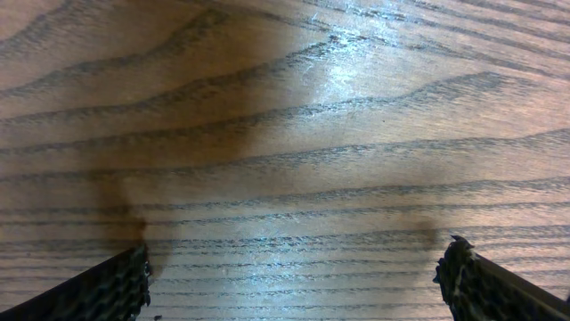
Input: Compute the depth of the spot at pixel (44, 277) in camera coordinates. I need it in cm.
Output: 9.7 centimeters.
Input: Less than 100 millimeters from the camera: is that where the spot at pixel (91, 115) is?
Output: Yep.
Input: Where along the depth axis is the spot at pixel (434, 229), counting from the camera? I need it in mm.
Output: 103 millimeters.
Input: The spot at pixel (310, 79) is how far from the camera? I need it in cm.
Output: 8.3 centimeters.
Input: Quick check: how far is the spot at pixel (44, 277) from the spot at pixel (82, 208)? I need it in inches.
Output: 1.2 inches.
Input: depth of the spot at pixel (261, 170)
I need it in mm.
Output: 91 millimeters.
